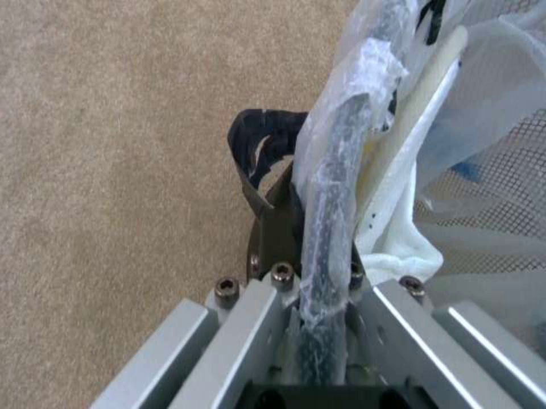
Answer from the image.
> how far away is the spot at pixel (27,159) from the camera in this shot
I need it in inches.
I'd say 13.5 inches.
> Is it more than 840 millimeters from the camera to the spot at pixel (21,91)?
No.
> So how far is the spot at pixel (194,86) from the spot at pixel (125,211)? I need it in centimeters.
Estimated: 17.0 centimeters.
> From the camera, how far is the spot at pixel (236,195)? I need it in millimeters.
I'd say 381 millimeters.
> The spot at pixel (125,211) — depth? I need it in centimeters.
34.8 centimeters or so.
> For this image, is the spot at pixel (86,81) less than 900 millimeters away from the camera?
Yes.
